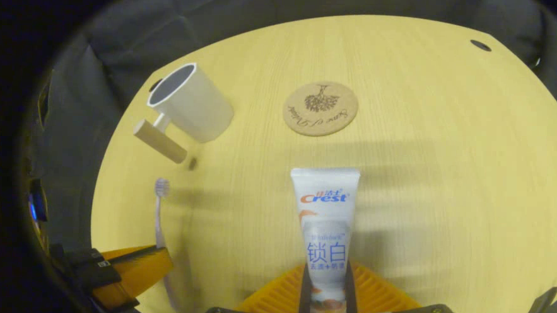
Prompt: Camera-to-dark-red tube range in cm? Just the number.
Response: Dark-red tube not found

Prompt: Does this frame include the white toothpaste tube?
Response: Yes

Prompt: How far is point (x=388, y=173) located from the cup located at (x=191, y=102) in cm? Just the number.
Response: 21.4

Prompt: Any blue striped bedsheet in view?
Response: No

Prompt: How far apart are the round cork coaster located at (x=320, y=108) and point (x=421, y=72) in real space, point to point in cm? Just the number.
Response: 16.0

